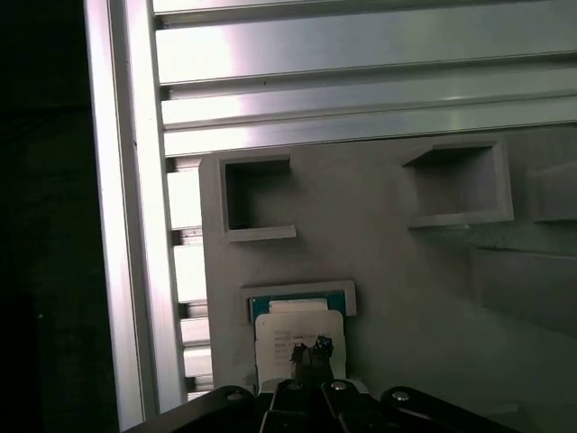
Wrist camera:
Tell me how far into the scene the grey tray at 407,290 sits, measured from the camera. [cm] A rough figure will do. 19cm
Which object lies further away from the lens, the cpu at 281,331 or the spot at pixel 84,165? the spot at pixel 84,165
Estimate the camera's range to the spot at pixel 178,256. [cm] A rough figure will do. 19cm
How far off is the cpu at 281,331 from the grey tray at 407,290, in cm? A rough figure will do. 7cm
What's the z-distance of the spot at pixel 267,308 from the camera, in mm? 175mm
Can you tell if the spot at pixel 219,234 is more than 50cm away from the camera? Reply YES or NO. NO
